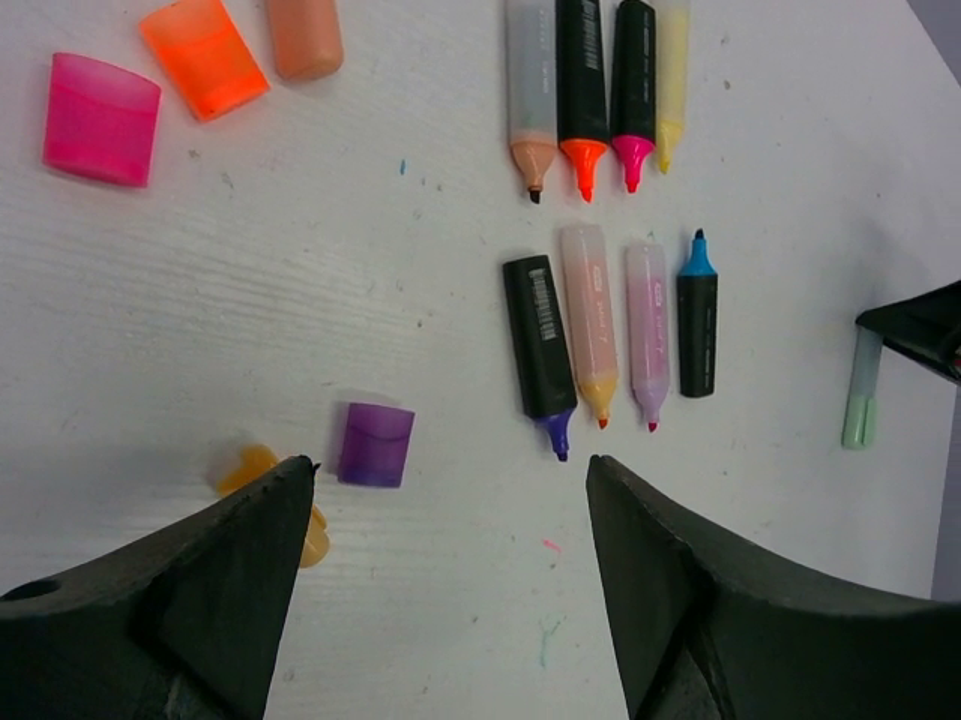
[request] Does the purple cap at pixel (x=379, y=431) measure less than 1 cm from side to side?
[reply] No
[request] I want to know how far the purple cap at pixel (x=379, y=431) is from the orange cap at pixel (x=191, y=36). Round it.
[reply] 14 cm
[request] Need depth of the pink cap at pixel (x=101, y=111) from the camera. Round it.
[reply] 16 cm
[request] Report the depth value at the purple cap at pixel (x=379, y=431). Round it.
[reply] 22 cm
